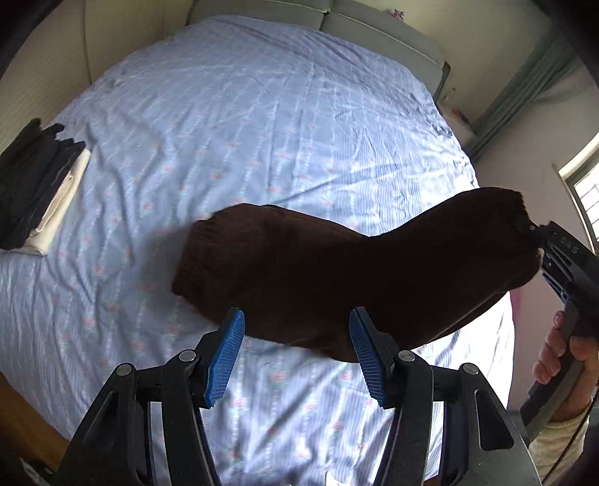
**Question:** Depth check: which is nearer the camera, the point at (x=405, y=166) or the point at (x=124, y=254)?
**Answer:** The point at (x=124, y=254)

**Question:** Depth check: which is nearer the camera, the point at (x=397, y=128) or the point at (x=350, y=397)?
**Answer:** The point at (x=350, y=397)

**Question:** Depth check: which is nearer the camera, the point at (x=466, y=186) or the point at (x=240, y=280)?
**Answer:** The point at (x=240, y=280)

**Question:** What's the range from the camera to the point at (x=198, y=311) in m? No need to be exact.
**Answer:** 0.29 meters

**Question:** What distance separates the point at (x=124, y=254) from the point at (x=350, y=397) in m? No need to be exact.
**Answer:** 0.41 meters

